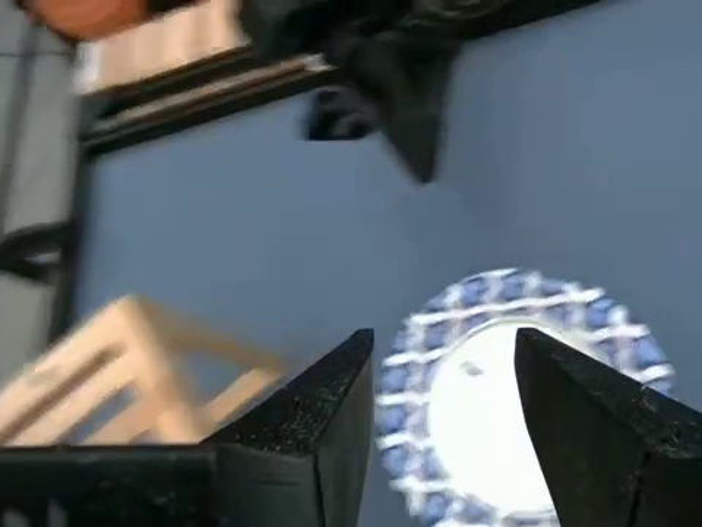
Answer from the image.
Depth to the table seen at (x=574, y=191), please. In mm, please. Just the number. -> 376
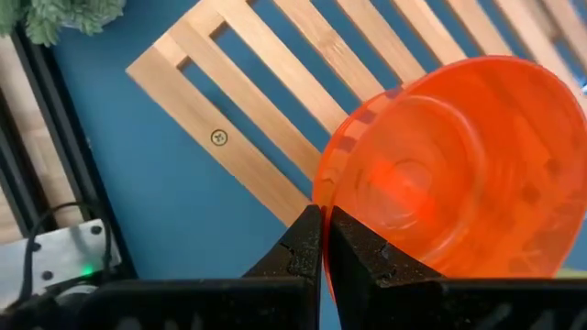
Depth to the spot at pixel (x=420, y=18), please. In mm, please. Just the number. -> 173
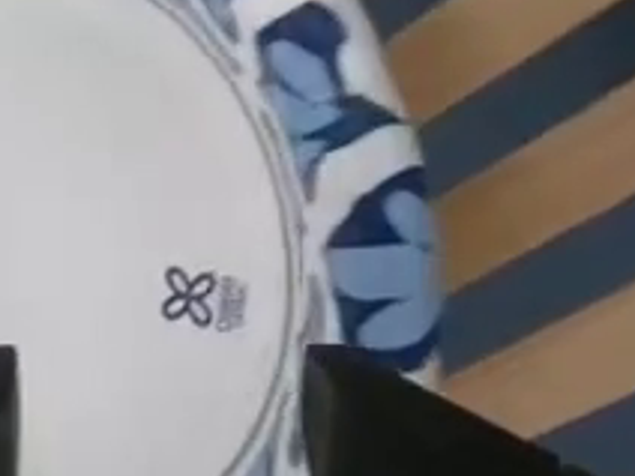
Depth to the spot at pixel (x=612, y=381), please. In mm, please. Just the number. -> 170
